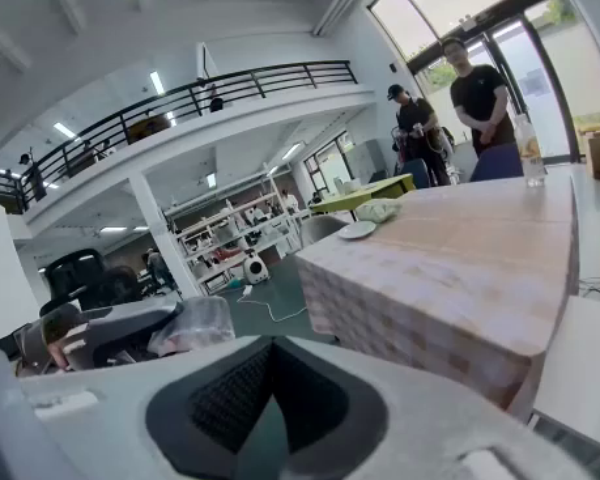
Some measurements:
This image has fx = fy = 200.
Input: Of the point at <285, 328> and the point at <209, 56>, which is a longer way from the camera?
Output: Probably the point at <209, 56>.
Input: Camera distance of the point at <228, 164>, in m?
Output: Roughly 4.27 m from the viewpoint.
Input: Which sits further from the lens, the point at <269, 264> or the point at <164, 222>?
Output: That's the point at <269, 264>.
